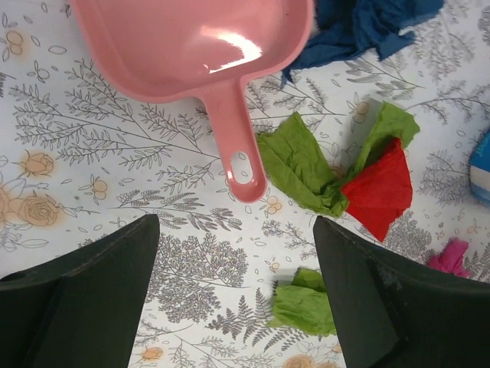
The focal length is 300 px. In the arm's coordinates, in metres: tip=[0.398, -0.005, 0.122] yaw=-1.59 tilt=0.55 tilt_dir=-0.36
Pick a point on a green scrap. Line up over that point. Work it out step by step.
Green scrap: pixel (306, 306)
Where the gripper would land: (212, 165)
Gap right in the image ≈ 0.092 m
Gap up in the image ≈ -0.151 m
Image right, in the arm's axes = (cos(yaw), sin(yaw)) = (cos(-1.59), sin(-1.59)) = (-0.019, -1.000)
Image up, in the arm's axes = (-sin(yaw), cos(yaw)) = (1.000, -0.019)
Move = gap right × image right + gap up × image up = 0.092 × (-0.019, -1.000) + (-0.151) × (1.000, -0.019) = (-0.153, -0.089) m
New position = tip + move = (0.398, -0.005) + (-0.153, -0.089) = (0.245, -0.094) m
Distance to move = √((-0.153)² + (-0.089)²) = 0.177 m
Lined up already (within 0.02 m)? 0.177 ≥ 0.02, so no
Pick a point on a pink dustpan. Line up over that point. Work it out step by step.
Pink dustpan: pixel (191, 46)
Where the gripper would land: (212, 165)
Gap right in the image ≈ -0.013 m
Gap up in the image ≈ 0.087 m
Image right, in the arm's axes = (cos(yaw), sin(yaw)) = (cos(-1.59), sin(-1.59)) = (-0.019, -1.000)
Image up, in the arm's axes = (-sin(yaw), cos(yaw)) = (1.000, -0.019)
Move = gap right × image right + gap up × image up = -0.013 × (-0.019, -1.000) + 0.087 × (1.000, -0.019) = (0.087, 0.011) m
New position = tip + move = (0.398, -0.005) + (0.087, 0.011) = (0.485, 0.006) m
Distance to move = √(0.087² + 0.011²) = 0.088 m
Lined up already (within 0.02 m)? 0.088 ≥ 0.02, so no
